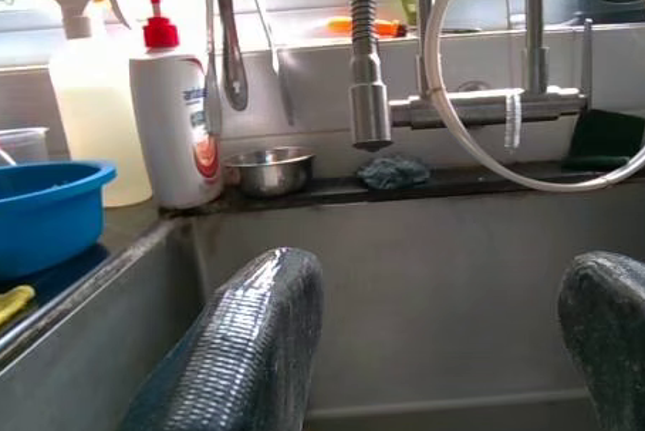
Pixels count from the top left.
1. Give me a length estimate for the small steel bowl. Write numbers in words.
eight centimetres
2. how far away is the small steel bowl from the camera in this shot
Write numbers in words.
fifty-two centimetres
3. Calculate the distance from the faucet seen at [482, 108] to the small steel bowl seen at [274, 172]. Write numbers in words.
twenty centimetres
